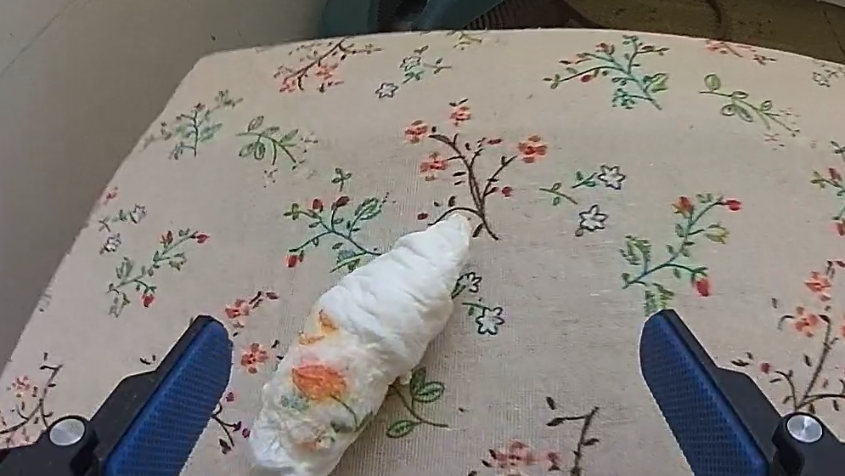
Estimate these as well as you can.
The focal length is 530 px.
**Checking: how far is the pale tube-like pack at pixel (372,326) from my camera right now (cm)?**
~12.9 cm.

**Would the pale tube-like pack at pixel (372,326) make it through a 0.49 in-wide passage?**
No.

